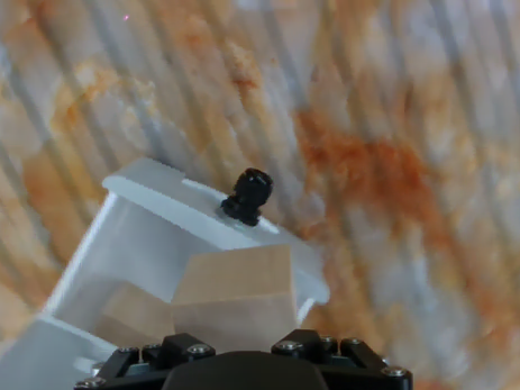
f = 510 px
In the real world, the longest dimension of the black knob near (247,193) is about 3.6 cm.
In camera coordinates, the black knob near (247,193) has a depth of 34.0 cm.
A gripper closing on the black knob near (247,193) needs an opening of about 2.4 cm.
